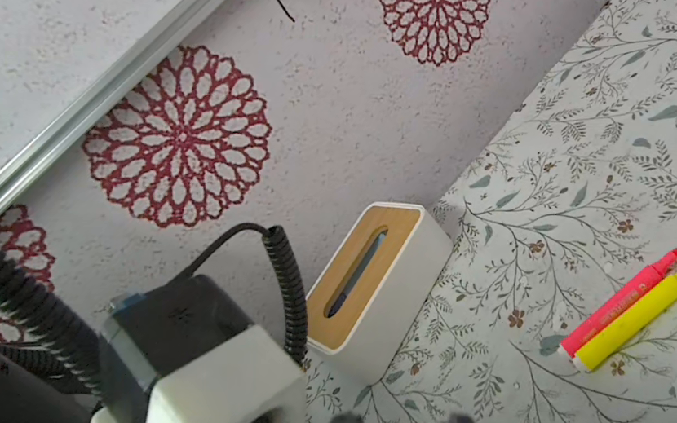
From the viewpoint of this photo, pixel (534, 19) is 76.3cm away.
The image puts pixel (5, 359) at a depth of 21.7cm.
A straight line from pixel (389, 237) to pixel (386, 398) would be 15.8cm long.
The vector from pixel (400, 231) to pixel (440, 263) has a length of 5.6cm.
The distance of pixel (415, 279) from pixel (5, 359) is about 43.3cm.
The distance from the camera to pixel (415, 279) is 60.0cm.
